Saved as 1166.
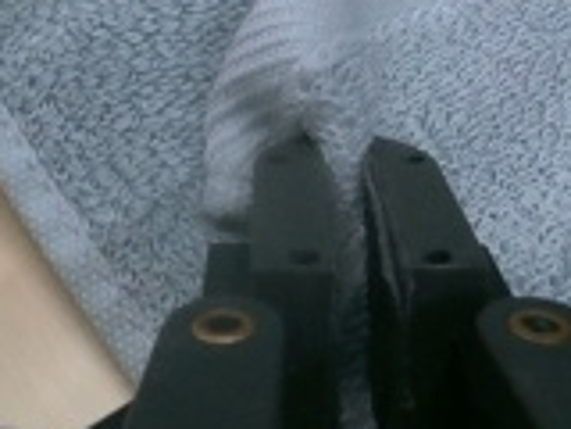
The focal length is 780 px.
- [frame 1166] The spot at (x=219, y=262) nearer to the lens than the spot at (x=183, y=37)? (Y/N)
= Y
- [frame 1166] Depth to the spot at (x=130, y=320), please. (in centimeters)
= 9.5
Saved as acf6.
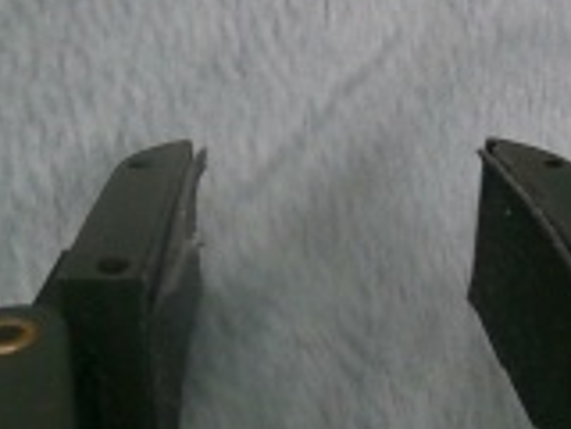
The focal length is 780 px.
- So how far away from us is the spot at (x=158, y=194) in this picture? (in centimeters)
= 9.0
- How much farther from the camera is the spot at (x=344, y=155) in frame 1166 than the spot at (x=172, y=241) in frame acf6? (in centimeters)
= 2.5
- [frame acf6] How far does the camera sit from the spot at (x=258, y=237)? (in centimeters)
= 13.8
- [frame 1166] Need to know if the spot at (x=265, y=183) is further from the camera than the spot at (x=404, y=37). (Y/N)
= N
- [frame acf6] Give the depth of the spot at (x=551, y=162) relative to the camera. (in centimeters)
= 9.7
